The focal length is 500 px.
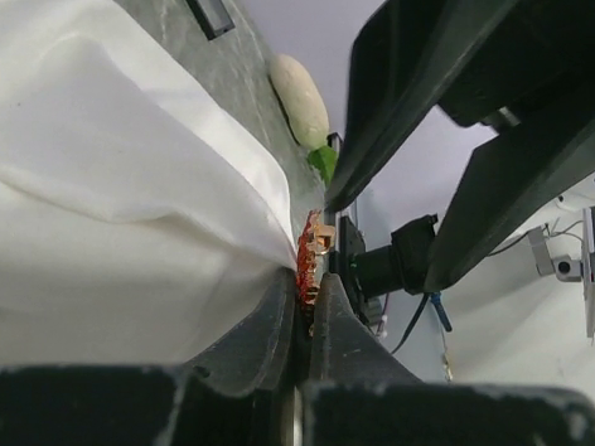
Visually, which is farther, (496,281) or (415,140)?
(496,281)

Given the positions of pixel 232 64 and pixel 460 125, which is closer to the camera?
pixel 460 125

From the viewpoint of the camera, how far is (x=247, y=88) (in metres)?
0.583

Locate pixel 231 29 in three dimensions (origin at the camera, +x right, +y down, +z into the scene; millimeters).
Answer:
(-75, -221, 569)

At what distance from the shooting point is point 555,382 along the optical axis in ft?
5.043

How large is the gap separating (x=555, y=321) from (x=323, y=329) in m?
1.463

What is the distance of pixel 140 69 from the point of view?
34.1 centimetres

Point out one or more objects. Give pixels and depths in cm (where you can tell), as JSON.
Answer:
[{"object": "brooch", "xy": [309, 262], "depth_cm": 12.9}, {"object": "garment", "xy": [71, 195]}]

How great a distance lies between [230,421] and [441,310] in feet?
3.773

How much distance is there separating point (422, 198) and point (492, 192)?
0.818 meters

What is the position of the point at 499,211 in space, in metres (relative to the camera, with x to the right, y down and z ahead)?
(0.065, -0.004, 0.153)

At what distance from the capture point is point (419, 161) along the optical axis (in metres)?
0.900

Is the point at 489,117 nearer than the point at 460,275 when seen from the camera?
No

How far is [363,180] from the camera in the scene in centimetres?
14.4

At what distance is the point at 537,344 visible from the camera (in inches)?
55.78

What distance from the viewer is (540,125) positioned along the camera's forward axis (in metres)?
0.168

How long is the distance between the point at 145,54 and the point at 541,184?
0.287 m

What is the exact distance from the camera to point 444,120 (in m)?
0.838
